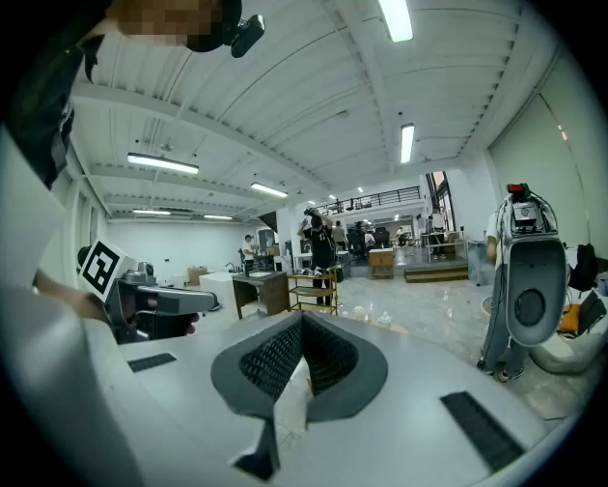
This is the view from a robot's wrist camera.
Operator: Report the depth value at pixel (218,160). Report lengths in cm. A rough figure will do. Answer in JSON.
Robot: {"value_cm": 223}
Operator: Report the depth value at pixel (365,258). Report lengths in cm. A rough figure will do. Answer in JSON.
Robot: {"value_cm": 454}
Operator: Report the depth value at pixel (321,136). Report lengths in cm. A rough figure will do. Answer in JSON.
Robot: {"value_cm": 202}
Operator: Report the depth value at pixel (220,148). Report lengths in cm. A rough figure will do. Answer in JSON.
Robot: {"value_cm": 191}
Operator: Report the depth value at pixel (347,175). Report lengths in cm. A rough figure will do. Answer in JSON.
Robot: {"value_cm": 351}
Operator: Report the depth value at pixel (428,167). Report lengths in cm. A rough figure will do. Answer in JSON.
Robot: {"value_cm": 260}
